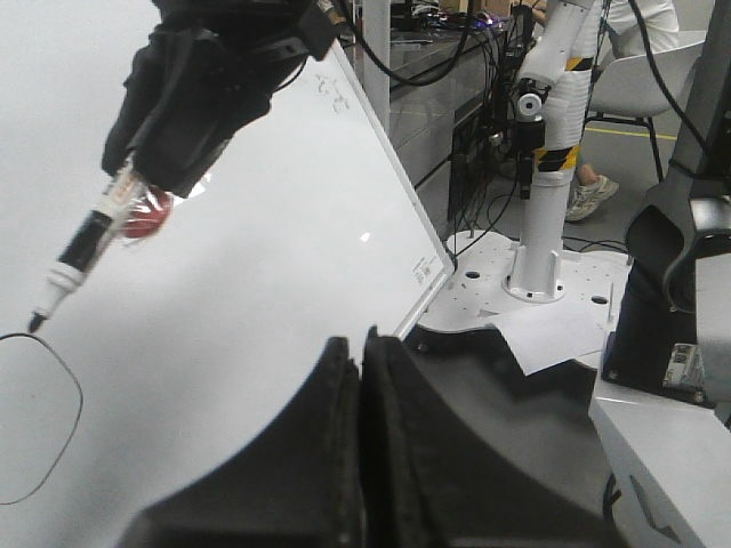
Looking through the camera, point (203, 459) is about 470 millimeters away.
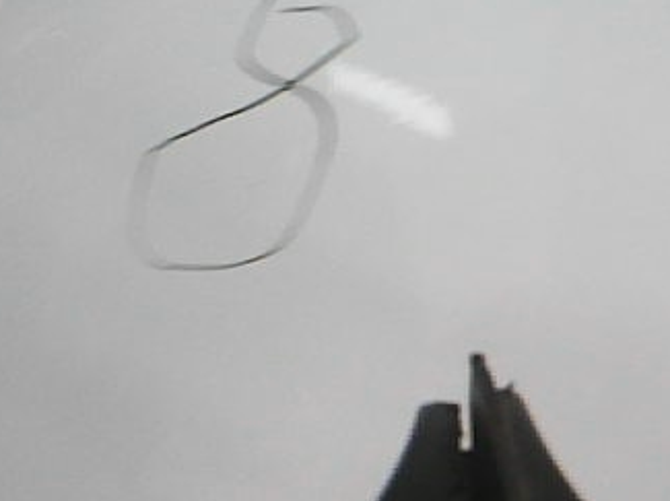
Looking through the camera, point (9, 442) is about 521 millimeters away.
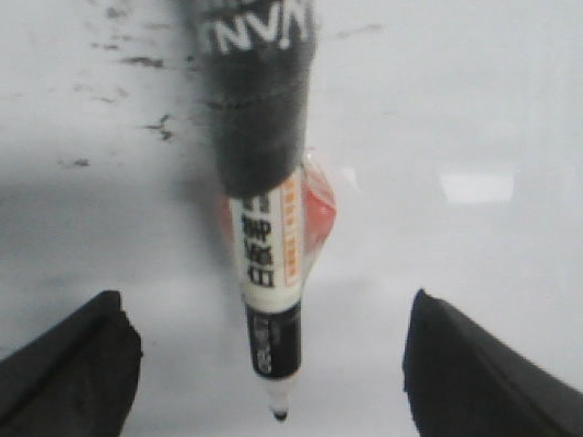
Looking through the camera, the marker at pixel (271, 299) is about 117 millimeters away.
